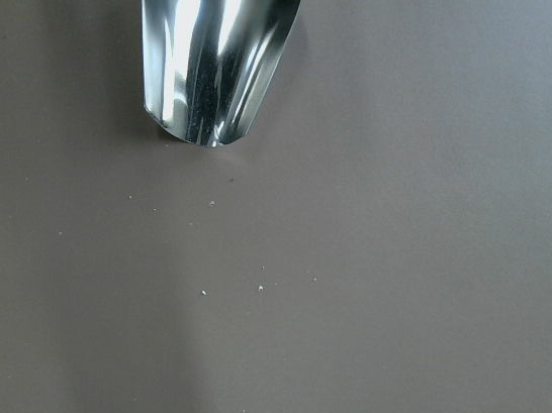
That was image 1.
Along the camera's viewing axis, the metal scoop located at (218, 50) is 30 centimeters out.
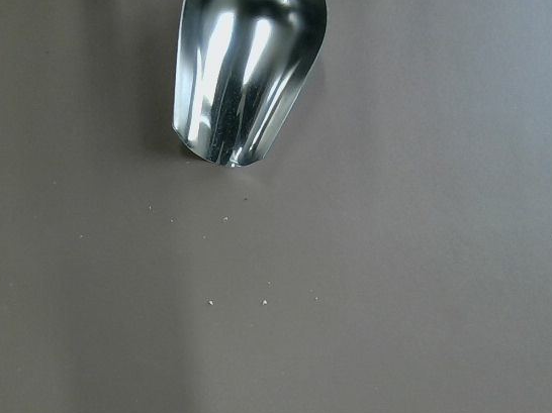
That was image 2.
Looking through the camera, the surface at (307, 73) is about 33 centimeters away.
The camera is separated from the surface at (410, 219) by 35 centimeters.
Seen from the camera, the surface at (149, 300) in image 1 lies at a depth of 32 centimeters.
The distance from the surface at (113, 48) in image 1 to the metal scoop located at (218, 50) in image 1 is 8 centimeters.
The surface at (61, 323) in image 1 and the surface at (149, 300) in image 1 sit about 6 centimeters from each other.
